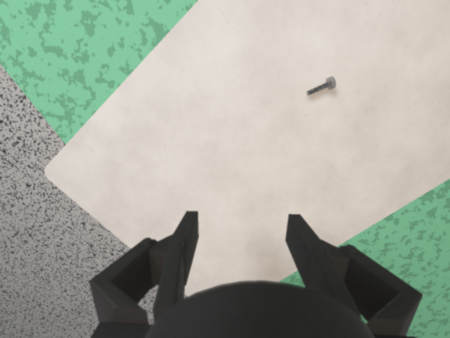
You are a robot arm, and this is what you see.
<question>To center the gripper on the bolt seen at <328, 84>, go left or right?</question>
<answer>right</answer>
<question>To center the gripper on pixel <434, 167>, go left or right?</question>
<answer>right</answer>
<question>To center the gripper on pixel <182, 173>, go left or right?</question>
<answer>left</answer>
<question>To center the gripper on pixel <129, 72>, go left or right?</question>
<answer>left</answer>
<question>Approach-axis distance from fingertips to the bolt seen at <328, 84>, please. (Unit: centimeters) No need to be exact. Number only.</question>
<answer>9</answer>
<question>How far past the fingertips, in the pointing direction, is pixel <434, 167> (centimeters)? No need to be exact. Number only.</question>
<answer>10</answer>
